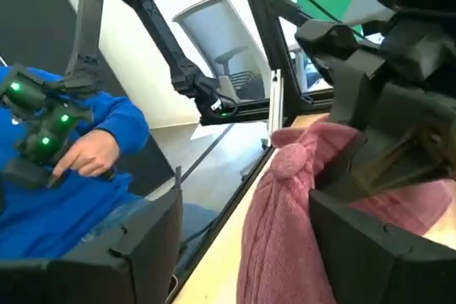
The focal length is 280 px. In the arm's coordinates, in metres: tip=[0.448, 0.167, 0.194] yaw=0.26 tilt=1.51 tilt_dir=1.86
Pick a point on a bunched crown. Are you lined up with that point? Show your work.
Bunched crown: at (279, 210)
Where the gripper would land, going straight down: (252, 210)
Gap right in the image ~ 0.010 m
Gap up in the image ~ -0.008 m
Image right, in the arm's axes = (cos(yaw), sin(yaw)) = (cos(0.26), sin(0.26)) = (0.966, 0.257)
Image up, in the arm's axes = (-sin(yaw), cos(yaw)) = (-0.257, 0.966)
Move = gap right * image right + gap up * image up = 0.010 * (0.966, 0.257) + (-0.008) * (-0.257, 0.966) = (0.012, -0.005) m
Goal = tip + move = (0.448, 0.167) + (0.012, -0.005) = (0.460, 0.162) m
Distance to move = sqrt(0.012**2 + (-0.005)**2) = 0.013 m
Lined up (within 0.02 m)? 0.013 < 0.02, so yes
